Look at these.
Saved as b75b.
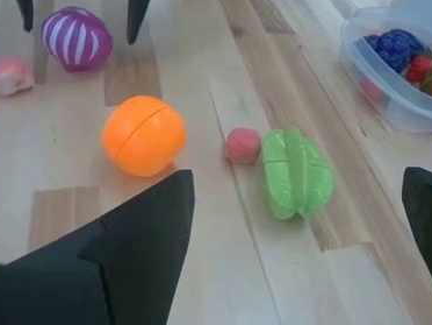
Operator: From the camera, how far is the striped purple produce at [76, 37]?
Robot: The picture puts the striped purple produce at [76, 37] at a depth of 28.7 centimeters.
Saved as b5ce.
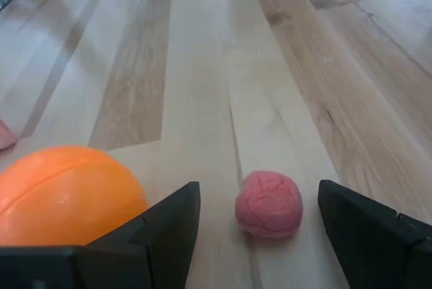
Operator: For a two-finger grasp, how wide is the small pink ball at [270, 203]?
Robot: The small pink ball at [270, 203] is roughly 2.4 centimeters across.
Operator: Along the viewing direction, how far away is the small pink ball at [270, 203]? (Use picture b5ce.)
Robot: The small pink ball at [270, 203] has a depth from the camera of 9.3 centimeters.
